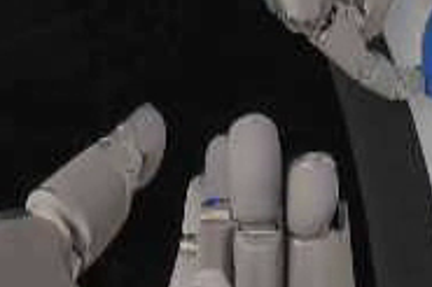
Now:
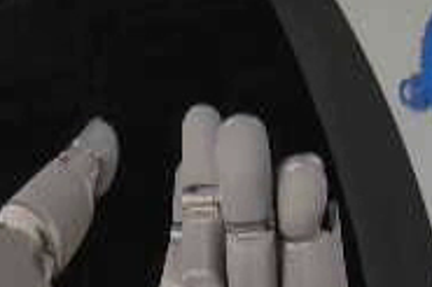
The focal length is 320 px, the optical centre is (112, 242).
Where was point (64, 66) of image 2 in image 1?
[85, 25]
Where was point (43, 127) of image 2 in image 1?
[64, 85]
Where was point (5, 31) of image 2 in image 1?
out of view
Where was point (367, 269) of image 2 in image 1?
[373, 245]
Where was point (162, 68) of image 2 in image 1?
[183, 31]
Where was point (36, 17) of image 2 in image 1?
out of view
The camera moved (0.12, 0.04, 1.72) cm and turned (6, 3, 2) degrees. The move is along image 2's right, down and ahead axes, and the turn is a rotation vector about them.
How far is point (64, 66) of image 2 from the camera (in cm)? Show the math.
Match in image 1: (85, 25)
Lens distortion: too large to triangulate
Estimated depth ≈ 76.4 cm
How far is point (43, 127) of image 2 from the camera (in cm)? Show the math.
Match in image 1: (64, 85)
Lens distortion: too large to triangulate
Estimated depth ≈ 71.8 cm
